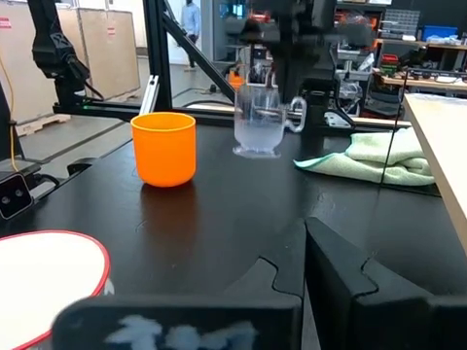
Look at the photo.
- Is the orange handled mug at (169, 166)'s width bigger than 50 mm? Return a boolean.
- true
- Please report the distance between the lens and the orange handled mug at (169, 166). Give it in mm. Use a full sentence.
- From the lens, the orange handled mug at (169, 166) is about 433 mm away.
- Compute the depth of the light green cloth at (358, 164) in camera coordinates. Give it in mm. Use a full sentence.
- Relative to the camera, the light green cloth at (358, 164) sits at a depth of 520 mm.
